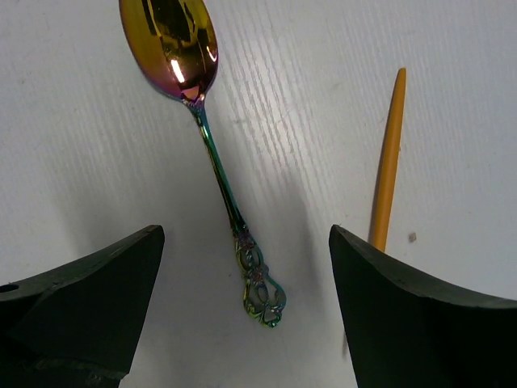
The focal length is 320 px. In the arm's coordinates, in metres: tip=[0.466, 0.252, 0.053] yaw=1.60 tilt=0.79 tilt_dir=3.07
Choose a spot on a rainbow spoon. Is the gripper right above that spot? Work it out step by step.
Rainbow spoon: at (214, 153)
Going straight down, the gripper lands at: (242, 221)
Error right in the picture ≈ -0.015 m
Error up in the picture ≈ 0.038 m
Picture right, in the arm's axes = (cos(yaw), sin(yaw)) = (cos(1.60), sin(1.60)) = (-0.029, 1.000)
Picture up, in the arm's axes = (-sin(yaw), cos(yaw)) = (-1.000, -0.029)
Move = error right · picture right + error up · picture up = -0.015 · (-0.029, 1.000) + 0.038 · (-1.000, -0.029) = (-0.038, -0.016) m
Target = tip + move = (0.466, 0.252) + (-0.038, -0.016) = (0.428, 0.236) m
Distance to move = √((-0.038)² + (-0.016)²) = 0.041 m
Lined up (within 0.02 m)? 0.041 ≥ 0.02, so no
